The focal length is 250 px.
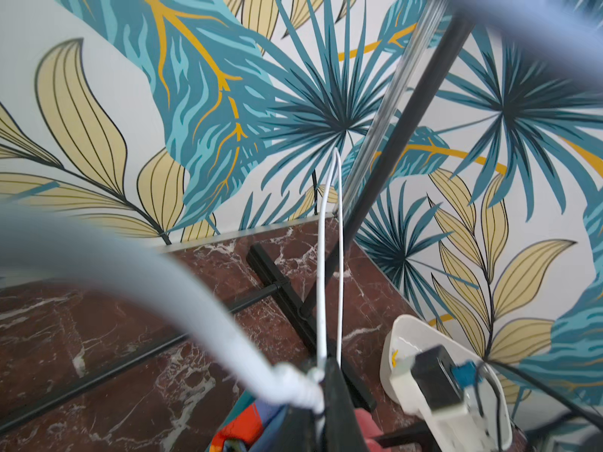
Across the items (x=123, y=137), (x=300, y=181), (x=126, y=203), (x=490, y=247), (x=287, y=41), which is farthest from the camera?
(x=300, y=181)

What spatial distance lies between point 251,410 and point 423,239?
0.573 meters

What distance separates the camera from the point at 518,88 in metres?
0.465

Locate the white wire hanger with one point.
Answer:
(321, 281)

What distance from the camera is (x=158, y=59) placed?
387 millimetres

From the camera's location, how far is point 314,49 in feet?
1.635

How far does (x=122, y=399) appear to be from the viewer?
1.215 feet

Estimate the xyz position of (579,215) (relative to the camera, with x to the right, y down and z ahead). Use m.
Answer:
(0.503, -0.018, 0.421)

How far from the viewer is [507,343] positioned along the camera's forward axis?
549mm

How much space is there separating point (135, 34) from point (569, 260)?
2.606 ft

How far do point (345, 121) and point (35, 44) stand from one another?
0.554m

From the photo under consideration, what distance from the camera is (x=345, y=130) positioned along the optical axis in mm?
684

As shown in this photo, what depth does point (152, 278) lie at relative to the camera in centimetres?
5.1

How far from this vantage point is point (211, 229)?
0.645m

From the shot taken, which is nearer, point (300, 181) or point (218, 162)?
point (218, 162)

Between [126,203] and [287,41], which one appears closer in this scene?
[287,41]

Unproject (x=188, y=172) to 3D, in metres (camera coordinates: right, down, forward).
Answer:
(-0.223, -0.101, 0.523)

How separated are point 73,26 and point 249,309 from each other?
0.463 m
